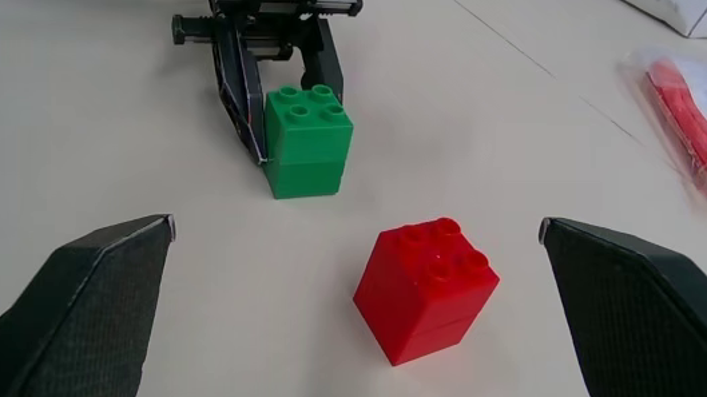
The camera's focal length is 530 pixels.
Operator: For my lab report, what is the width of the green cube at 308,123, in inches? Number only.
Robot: 1.4
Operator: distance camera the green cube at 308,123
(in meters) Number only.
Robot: 0.220
